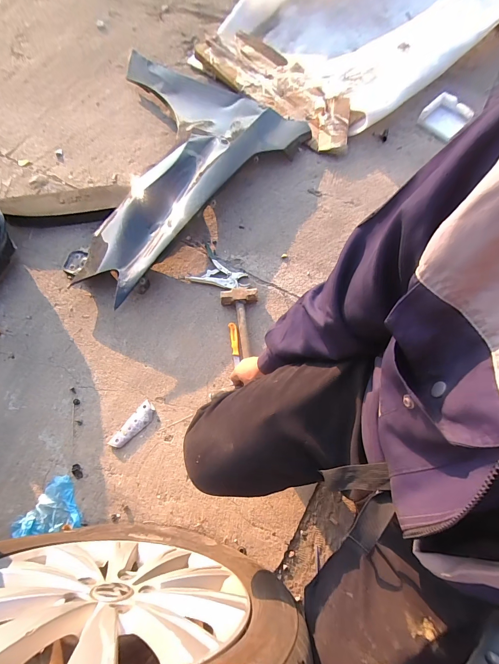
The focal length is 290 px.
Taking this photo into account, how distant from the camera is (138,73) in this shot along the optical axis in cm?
125.4

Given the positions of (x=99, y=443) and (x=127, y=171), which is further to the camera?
(x=127, y=171)

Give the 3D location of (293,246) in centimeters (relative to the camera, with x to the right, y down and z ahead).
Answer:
(14.5, -26.6, 102.5)

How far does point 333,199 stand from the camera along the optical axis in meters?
1.116

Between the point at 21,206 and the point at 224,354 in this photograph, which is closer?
the point at 224,354

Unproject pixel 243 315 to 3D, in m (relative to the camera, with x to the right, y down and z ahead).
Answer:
(-0.019, -0.036, 0.870)

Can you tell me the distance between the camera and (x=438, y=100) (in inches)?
49.41

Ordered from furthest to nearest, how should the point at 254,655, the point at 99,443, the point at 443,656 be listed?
1. the point at 99,443
2. the point at 443,656
3. the point at 254,655

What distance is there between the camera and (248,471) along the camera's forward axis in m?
0.420

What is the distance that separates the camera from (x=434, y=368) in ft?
0.822

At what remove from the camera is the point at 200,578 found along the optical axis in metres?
0.462

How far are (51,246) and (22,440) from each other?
2.022ft

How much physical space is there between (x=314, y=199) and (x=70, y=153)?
91.7 centimetres

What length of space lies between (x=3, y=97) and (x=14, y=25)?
18.50 inches

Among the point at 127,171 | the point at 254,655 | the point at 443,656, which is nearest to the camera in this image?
the point at 254,655

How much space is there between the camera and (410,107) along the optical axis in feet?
4.074

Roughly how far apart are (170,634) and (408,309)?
451 mm

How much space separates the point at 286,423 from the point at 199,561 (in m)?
0.418

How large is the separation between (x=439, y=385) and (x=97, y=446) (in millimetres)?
777

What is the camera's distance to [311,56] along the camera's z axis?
1.383 metres

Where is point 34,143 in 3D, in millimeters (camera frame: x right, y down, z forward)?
(-811, -688, 1179)

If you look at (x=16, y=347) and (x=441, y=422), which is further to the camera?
(x=16, y=347)

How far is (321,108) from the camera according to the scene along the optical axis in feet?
4.017
